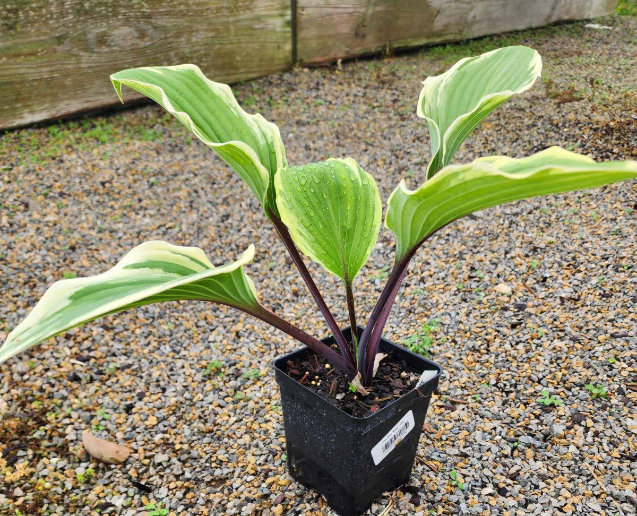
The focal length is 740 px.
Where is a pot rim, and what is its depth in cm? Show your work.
Location: (382, 409)
Endpoints: (277, 378), (436, 382)
Size in the image = sqrt((436 - 277)**2 + (382 - 378)**2) = 159 px
True size ~ 14.3 cm
Depth = focal length * true size / size in the image = 740 * 14.3 / 159 = 66.6 cm
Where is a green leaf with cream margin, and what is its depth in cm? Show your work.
Location: (214, 121)
Endpoints: (131, 68), (276, 170)
Size in the image = sqrt((276 - 131)**2 + (170 - 68)**2) = 177 px
True size ~ 15.6 cm
Depth = focal length * true size / size in the image = 740 * 15.6 / 177 = 65.2 cm
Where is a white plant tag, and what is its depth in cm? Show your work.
Location: (392, 437)
Endpoints: (373, 464), (413, 412)
Size in the image = sqrt((413 - 373)**2 + (464 - 412)**2) = 66 px
True size ~ 5.8 cm
Depth = focal length * true size / size in the image = 740 * 5.8 / 66 = 65.0 cm
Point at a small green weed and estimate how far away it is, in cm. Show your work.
Location: (422, 338)
Endpoints: (411, 351), (439, 318)
Size in the image = sqrt((439 - 411)**2 + (351 - 318)**2) = 43 px
True size ~ 5.2 cm
Depth = focal length * true size / size in the image = 740 * 5.2 / 43 = 89.5 cm
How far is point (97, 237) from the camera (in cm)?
112.7
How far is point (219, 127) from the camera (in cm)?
65.9
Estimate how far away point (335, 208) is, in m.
0.625
